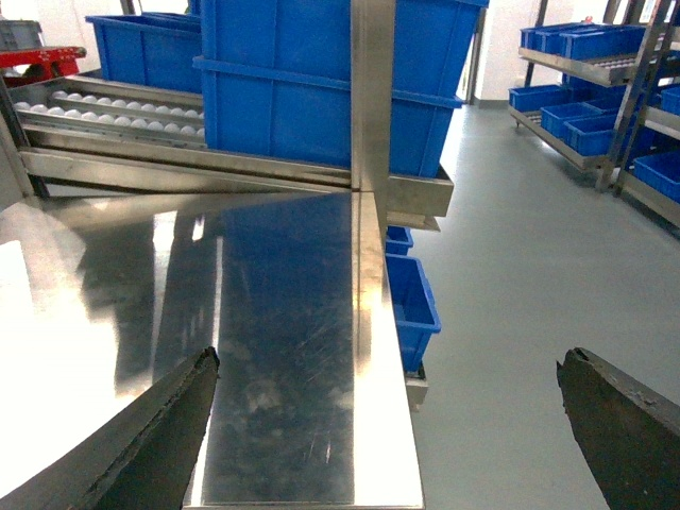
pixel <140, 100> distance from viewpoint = 113.1cm
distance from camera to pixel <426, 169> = 82.3cm
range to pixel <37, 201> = 72.5cm
